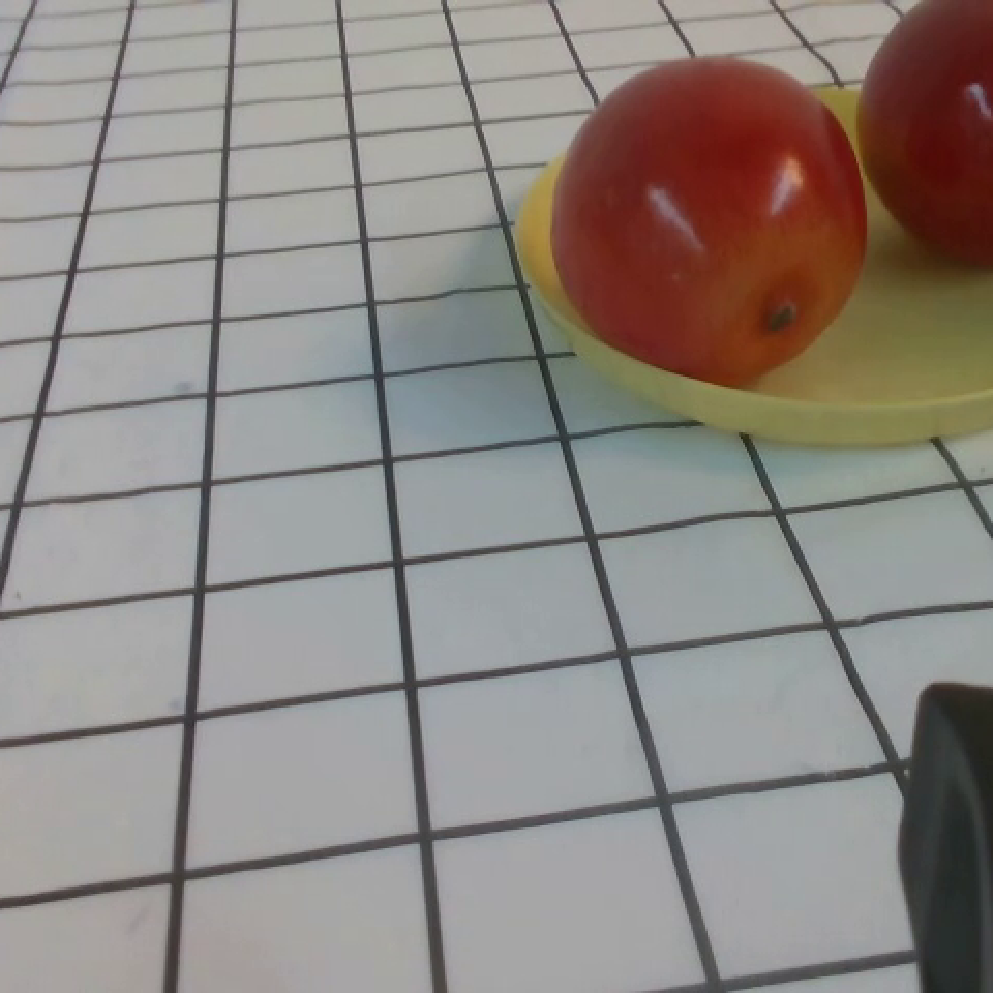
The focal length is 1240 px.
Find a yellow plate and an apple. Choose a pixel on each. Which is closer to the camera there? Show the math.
Yellow plate: at (938, 350), depth ≈ 34.2 cm
Apple: at (708, 232), depth ≈ 28.7 cm
Comparison: 28.7 < 34.2
Closer: apple
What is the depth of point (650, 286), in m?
0.30
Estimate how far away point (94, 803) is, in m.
0.25
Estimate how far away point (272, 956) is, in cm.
22.4
